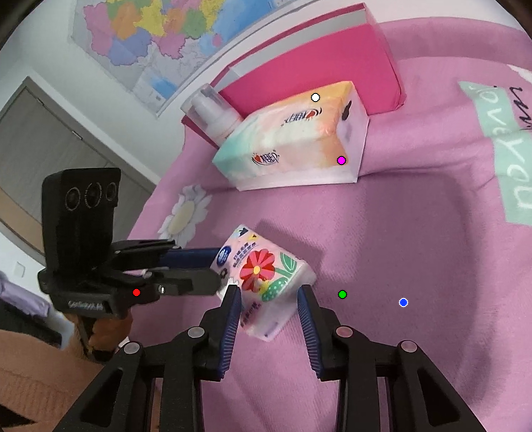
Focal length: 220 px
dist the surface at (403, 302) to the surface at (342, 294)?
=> ~0.038 m
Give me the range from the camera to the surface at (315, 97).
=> ~0.154 m
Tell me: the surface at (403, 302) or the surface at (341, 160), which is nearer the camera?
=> The surface at (403, 302)
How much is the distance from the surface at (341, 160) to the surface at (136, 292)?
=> ~0.155 m
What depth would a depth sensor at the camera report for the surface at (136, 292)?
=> ~0.111 m
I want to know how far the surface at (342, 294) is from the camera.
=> ~0.120 m
